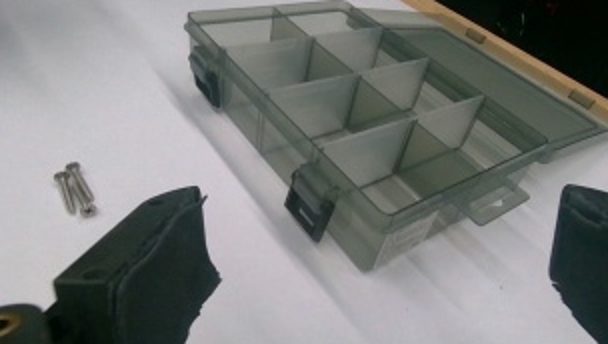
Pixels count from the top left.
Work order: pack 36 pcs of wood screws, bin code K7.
I want to know how far the screws located at (75, 187) is from the camera. Answer in m. -> 0.217
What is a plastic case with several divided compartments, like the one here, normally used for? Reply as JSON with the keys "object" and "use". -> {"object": "compartment case", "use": "sorting and storing small items"}
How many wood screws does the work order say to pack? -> The work order says to pack 36 pcs of wood screws.
The box located at (367, 111) nearer to the lens than the spot at pixel (123, 43)? Answer yes or no. -> Yes
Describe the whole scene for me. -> An open, see-through grey plastic organizer with black latches sits on a white surface, and its compartments look empty. A few metal screws lie in a small group to the left. Two dark gripper fingers reach in from the lower edges of the view.
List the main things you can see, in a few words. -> Screws, clear divided box, black gripper fingers, white surface
